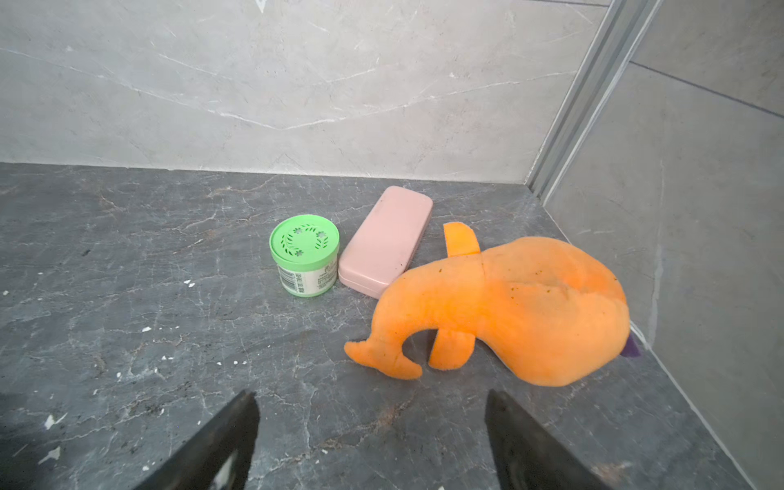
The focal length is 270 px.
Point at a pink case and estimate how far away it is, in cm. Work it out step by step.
Pixel: (379, 250)
Edges: (360, 226), (412, 255)
Apparent size = √((412 - 360)² + (255 - 226)²) = 60 px
Real size ≈ 6.9 cm
Depth = focal length × real size / apparent size = 270 × 6.9 / 60 = 31.1 cm
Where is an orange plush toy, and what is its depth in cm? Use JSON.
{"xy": [529, 297], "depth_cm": 21.1}
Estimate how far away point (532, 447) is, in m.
0.069
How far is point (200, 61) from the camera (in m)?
0.355
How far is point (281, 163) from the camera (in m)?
0.450
